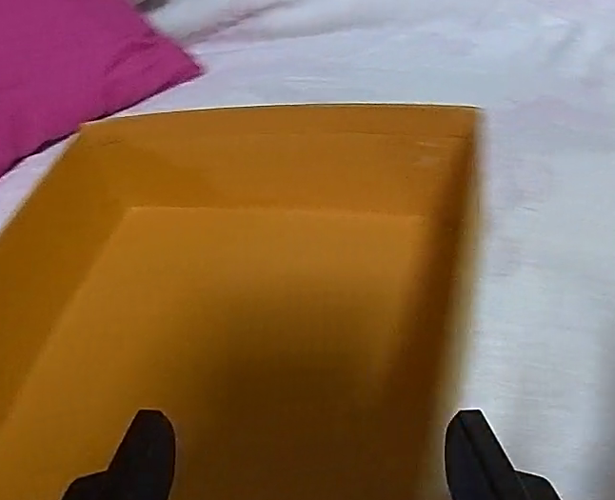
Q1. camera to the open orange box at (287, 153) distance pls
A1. 26.2 cm

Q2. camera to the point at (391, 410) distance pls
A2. 20.4 cm

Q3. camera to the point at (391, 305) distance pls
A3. 23.9 cm

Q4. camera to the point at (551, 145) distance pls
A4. 30.0 cm

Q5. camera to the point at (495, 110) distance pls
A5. 33.8 cm

